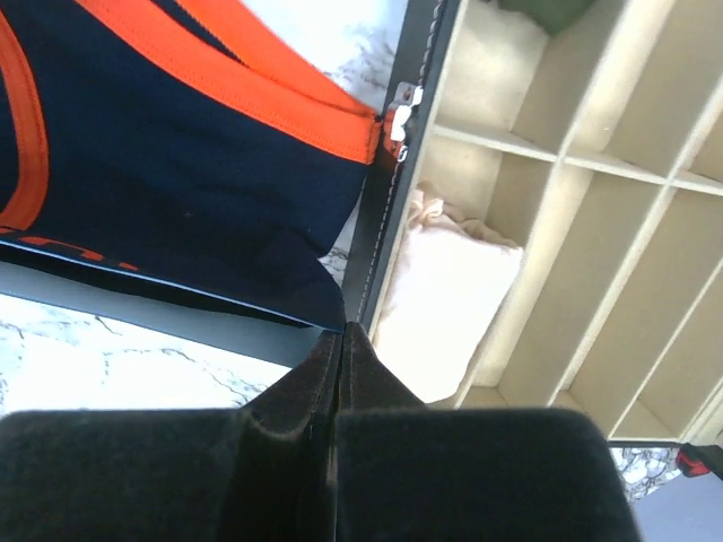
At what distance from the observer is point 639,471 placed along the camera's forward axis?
0.40m

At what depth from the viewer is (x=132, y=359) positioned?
0.802 feet

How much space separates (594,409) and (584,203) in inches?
5.60

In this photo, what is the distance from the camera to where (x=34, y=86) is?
0.557 feet

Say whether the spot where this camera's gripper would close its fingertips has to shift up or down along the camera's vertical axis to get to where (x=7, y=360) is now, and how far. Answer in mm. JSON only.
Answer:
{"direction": "down", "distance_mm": 26}

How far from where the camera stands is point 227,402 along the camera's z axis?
0.27 metres

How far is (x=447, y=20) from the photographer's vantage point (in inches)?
5.82

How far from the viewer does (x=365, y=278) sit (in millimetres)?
200

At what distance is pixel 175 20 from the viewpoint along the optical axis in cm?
17.0

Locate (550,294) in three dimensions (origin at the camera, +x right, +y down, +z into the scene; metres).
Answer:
(0.110, 0.012, 0.260)

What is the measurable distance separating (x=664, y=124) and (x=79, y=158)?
0.26 meters

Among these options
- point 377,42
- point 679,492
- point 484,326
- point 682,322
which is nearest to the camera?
point 377,42

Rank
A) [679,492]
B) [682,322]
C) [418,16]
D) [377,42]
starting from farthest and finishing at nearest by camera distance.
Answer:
1. [679,492]
2. [682,322]
3. [377,42]
4. [418,16]

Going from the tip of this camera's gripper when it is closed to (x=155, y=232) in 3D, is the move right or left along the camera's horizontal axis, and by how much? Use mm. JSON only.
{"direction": "left", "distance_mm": 87}

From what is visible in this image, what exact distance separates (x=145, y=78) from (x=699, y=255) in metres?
0.28

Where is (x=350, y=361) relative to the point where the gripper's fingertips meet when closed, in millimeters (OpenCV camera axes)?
(3, 1, -45)

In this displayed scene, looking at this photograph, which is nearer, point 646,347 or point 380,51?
point 380,51

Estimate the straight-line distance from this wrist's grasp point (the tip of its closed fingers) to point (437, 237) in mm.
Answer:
64

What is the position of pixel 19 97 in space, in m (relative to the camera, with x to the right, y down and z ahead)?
(-0.134, -0.068, 0.170)

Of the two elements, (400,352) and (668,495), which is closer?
(400,352)

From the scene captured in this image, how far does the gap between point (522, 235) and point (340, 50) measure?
4.49 inches

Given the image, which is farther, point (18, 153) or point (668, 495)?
point (668, 495)

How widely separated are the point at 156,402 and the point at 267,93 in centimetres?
18.9

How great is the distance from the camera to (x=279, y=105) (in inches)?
7.47

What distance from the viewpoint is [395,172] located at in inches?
6.84

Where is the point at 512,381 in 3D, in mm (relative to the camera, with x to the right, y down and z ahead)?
(96, 70, 286)

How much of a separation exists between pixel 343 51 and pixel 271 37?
0.03 m
